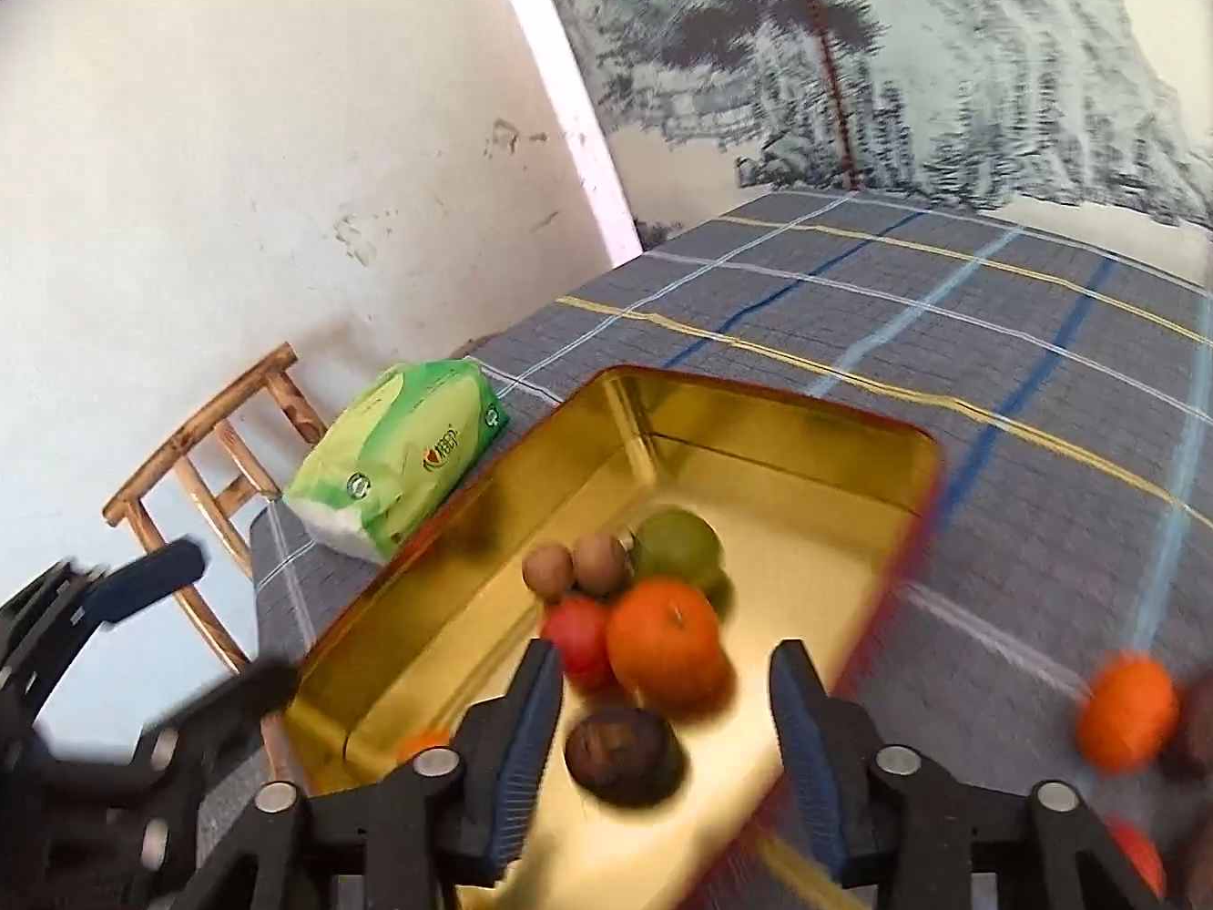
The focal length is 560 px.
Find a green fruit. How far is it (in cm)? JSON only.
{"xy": [675, 543], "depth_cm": 21.2}
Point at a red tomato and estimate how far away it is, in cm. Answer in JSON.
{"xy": [574, 625], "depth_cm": 20.2}
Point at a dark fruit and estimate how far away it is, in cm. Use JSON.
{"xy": [624, 752], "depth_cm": 16.6}
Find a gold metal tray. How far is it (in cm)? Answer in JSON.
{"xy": [816, 497], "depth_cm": 24.9}
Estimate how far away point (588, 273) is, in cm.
108.8
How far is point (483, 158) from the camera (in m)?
0.835
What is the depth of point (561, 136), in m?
0.900
